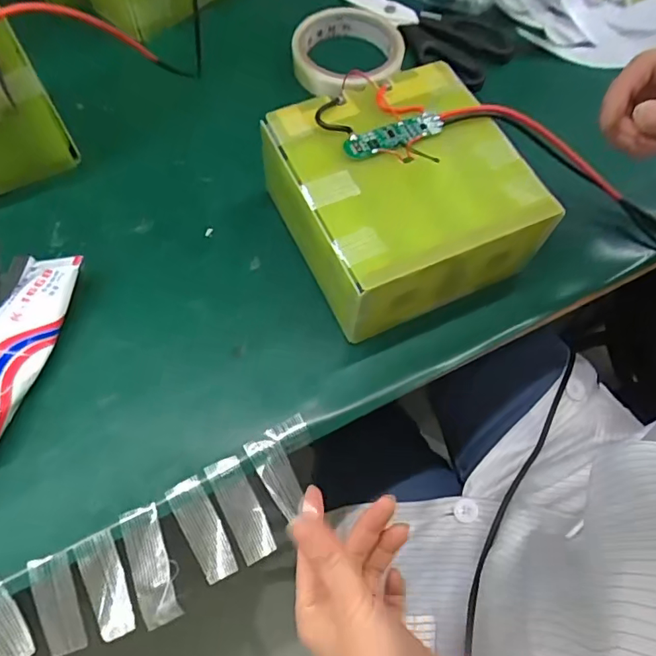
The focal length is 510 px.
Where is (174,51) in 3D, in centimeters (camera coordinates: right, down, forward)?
(-14.5, -26.0, 48.0)

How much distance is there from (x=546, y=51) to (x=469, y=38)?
0.238 ft

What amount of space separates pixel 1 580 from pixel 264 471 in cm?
14.9

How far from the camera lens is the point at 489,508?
426mm

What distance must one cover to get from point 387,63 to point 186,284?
0.891 ft

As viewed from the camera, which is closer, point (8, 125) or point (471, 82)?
point (8, 125)

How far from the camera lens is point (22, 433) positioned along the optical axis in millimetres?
305

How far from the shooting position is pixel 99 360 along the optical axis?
1.080 feet

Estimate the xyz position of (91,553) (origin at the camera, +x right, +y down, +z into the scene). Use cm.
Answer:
(-13.0, 12.4, 28.1)

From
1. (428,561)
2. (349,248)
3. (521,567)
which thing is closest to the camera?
(349,248)

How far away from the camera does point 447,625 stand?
0.39 m

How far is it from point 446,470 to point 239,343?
28.6 cm

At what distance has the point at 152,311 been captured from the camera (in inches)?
13.87

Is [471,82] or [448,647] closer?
[448,647]

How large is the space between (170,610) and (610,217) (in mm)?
396

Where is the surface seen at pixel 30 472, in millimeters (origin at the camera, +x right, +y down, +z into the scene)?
(-175, 85, 300)

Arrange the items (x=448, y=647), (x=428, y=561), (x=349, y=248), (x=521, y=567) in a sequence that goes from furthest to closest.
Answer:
(x=428, y=561)
(x=448, y=647)
(x=521, y=567)
(x=349, y=248)

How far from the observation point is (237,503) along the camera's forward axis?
297mm

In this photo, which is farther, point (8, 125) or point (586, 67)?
point (586, 67)

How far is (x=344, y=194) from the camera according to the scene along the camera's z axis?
308 mm

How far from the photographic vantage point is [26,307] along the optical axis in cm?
31.7

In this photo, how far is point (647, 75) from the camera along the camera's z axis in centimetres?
28.4

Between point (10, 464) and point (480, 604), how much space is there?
308 mm
